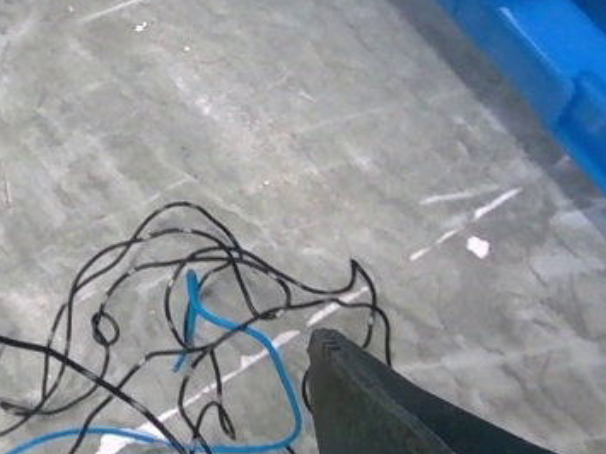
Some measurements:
What's the z-distance of point <482, 234> from the camera? Round it. ~26 centimetres
What is the distance between the camera and point <304, 197>? Round it. ~26 centimetres
Depth estimate for point <413, 149>, please. Round it. ~26 centimetres
What's the depth to point <190, 31>? Round it. ~27 centimetres
